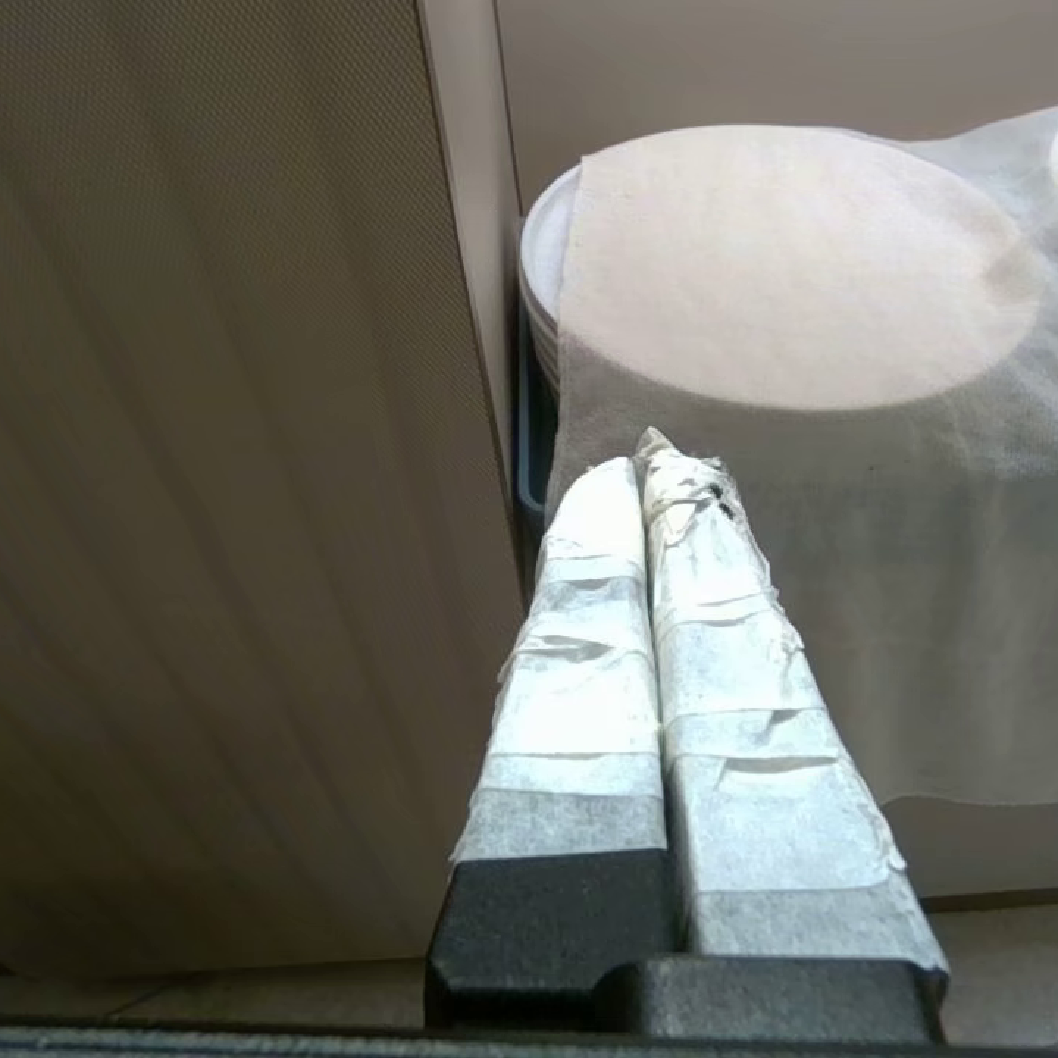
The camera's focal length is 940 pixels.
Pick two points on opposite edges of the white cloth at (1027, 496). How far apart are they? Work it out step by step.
Real span ≈ 38.8 cm
Opposite edges: (1027, 116), (1027, 803)
Apparent span = 803 - 116 = 687 px
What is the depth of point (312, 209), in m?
0.27
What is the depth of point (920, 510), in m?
0.38
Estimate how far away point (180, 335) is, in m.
0.30
